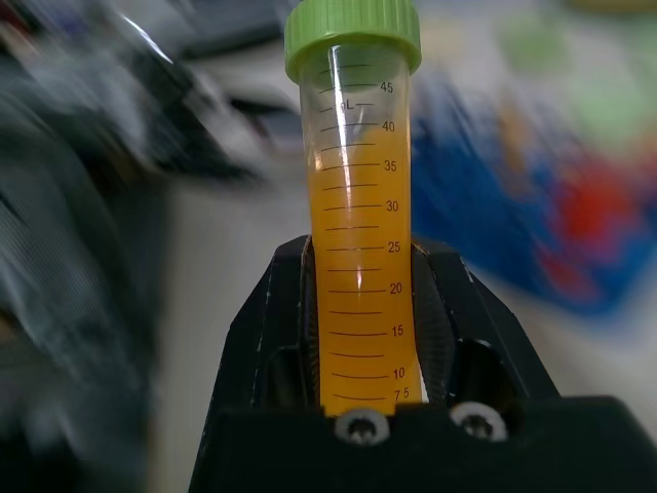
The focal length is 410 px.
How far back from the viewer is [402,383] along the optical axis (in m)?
0.098

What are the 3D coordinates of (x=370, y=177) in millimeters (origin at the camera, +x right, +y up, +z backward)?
(10, 16, -91)

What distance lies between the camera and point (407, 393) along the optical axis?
0.099m

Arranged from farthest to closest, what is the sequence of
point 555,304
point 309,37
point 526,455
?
point 555,304 → point 309,37 → point 526,455

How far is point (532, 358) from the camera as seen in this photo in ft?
0.208

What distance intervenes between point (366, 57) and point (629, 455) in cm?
8.3

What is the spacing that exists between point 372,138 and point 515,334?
0.165 ft

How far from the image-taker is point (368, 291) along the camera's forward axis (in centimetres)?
9.3

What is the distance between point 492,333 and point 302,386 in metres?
0.032

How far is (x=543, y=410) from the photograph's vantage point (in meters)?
0.056

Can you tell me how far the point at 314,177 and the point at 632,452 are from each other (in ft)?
0.246

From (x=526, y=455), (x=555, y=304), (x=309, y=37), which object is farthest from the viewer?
(x=555, y=304)

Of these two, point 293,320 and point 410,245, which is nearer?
point 293,320

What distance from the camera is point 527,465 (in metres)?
0.049

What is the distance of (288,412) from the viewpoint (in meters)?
0.058

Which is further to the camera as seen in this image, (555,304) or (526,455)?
(555,304)

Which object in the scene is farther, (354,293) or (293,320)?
(354,293)

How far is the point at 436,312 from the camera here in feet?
0.248

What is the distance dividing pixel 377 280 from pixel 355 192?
0.068 feet

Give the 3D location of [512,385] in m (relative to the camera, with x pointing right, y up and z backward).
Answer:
(0.028, -0.021, -0.061)

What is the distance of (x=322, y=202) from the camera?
0.095 meters

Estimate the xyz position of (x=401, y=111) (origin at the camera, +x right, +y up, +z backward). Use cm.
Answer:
(1.8, 3.2, -9.5)

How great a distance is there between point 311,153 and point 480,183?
18.3 cm
